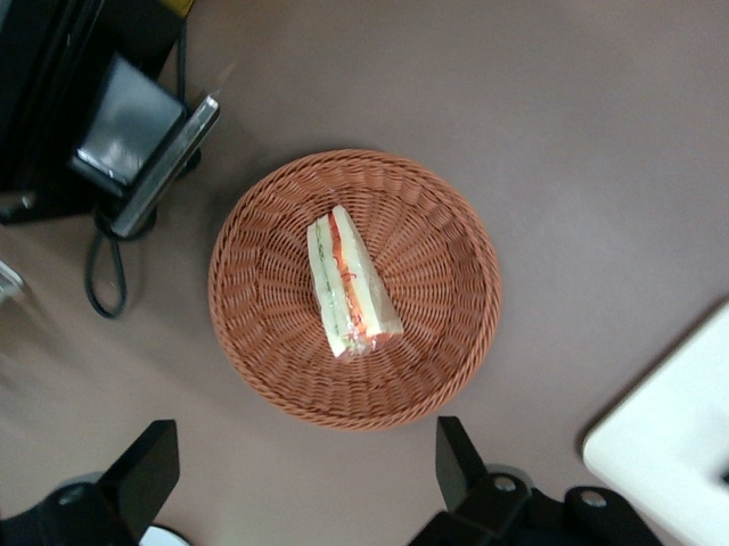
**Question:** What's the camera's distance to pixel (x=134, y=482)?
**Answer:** Maybe 0.125 m.

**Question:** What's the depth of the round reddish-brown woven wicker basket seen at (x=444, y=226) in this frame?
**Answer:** I'd estimate 0.454 m.

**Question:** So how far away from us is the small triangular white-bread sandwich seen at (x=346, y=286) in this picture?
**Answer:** Roughly 0.397 m.

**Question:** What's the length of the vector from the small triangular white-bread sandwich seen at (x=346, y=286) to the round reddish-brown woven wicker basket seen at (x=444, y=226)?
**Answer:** Estimated: 0.128 m.

